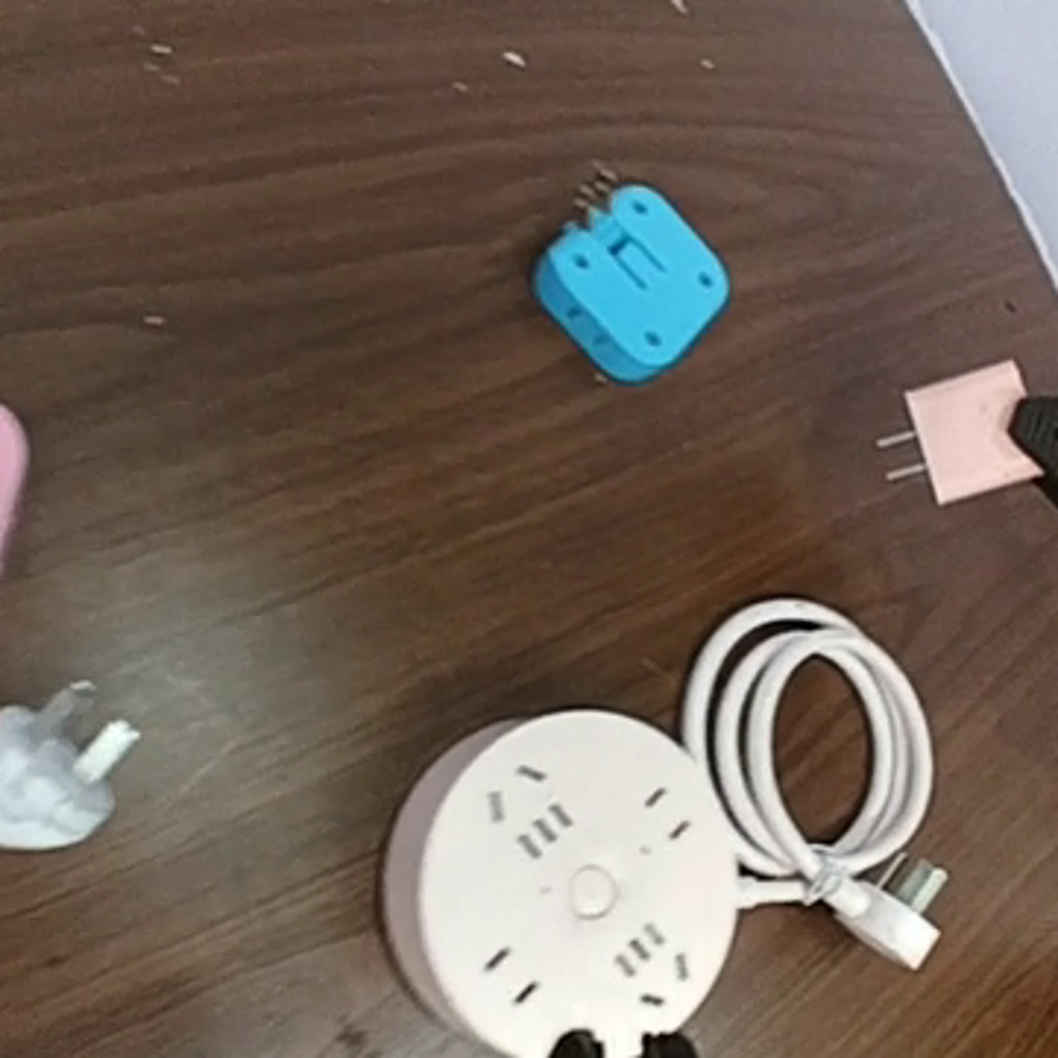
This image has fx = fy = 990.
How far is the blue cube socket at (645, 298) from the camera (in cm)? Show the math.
True size ≈ 5.8 cm
Opposite edges: (578, 224), (690, 348)
Apparent size = √((690 − 578)² + (348 − 224)²) = 167 px
Depth = focal length × true size / apparent size = 990 × 5.8 / 167 = 34.4 cm
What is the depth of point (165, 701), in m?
0.24
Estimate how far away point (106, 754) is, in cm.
20.4
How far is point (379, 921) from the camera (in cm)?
25.3
